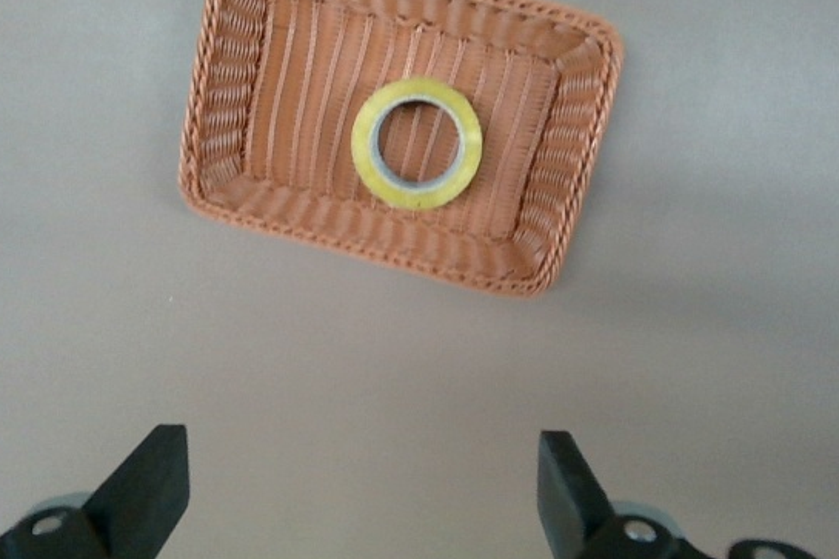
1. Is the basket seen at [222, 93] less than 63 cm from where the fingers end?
yes
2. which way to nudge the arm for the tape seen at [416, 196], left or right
right
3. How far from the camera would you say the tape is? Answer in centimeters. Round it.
54
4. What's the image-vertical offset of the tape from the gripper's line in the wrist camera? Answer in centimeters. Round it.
7 up
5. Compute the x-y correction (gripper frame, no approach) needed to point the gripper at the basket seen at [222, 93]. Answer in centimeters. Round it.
15 left, 16 up
